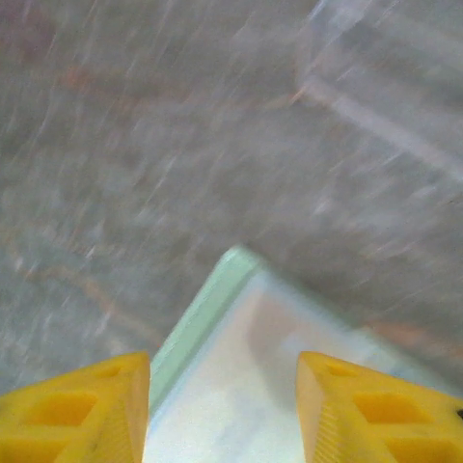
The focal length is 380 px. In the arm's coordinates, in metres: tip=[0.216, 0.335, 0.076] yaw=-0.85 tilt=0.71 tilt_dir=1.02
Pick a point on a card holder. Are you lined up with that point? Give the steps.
Card holder: pixel (233, 371)
Spot straight below the gripper: (259, 349)
Offset right in the picture ≈ -0.010 m
Offset up in the picture ≈ -0.008 m
Picture right, in the arm's axes = (cos(yaw), sin(yaw)) = (cos(-0.85), sin(-0.85)) = (0.660, -0.751)
Picture up, in the arm's axes = (-sin(yaw), cos(yaw)) = (0.751, 0.660)
Move = offset right × picture right + offset up × picture up = -0.010 × (0.660, -0.751) + (-0.008) × (0.751, 0.660) = (-0.013, 0.002) m
New position = tip + move = (0.216, 0.335) + (-0.013, 0.002) = (0.203, 0.337) m
Distance to move = √((-0.013)² + 0.002²) = 0.013 m
Lined up (within 0.02 m)? 0.013 < 0.02, so yes
